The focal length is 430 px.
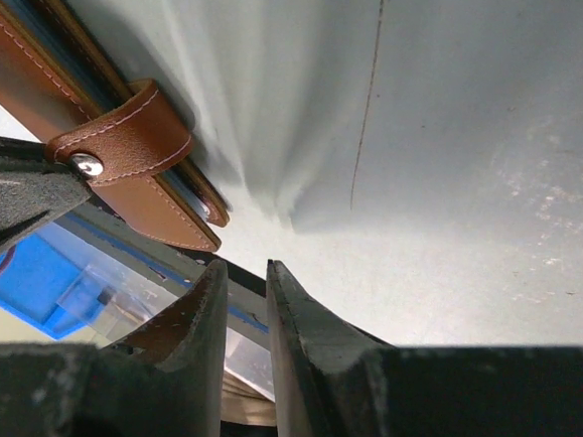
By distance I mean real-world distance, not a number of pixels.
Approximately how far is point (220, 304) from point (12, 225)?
0.225 feet

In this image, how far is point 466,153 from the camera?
8.2cm

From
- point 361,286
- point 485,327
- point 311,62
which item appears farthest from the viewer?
point 361,286

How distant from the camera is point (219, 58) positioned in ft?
0.308

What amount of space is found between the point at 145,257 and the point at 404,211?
24.2cm

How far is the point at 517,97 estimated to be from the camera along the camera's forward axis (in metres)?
0.068

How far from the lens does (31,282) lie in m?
0.638

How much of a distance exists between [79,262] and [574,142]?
0.663 metres

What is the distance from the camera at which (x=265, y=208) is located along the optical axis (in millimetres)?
145

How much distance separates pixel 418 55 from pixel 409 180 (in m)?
0.031

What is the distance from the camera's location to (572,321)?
4.23 inches

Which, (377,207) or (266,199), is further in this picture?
(266,199)

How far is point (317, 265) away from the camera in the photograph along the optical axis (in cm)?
16.0

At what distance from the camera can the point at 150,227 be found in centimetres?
15.1

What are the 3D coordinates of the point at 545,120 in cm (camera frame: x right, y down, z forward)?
(3.8, -1.5, 6.9)

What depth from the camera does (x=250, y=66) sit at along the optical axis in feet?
0.299

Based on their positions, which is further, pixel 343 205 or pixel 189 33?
pixel 343 205

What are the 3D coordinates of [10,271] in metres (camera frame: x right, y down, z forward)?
(-0.426, 0.080, 0.614)

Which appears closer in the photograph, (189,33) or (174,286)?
(189,33)

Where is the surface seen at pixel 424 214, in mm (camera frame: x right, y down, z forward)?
(30, -1, 103)

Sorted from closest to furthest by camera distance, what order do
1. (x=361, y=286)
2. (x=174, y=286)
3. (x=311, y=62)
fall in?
(x=311, y=62)
(x=361, y=286)
(x=174, y=286)

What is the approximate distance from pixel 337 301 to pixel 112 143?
4.32 inches

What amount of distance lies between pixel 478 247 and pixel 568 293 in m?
0.021
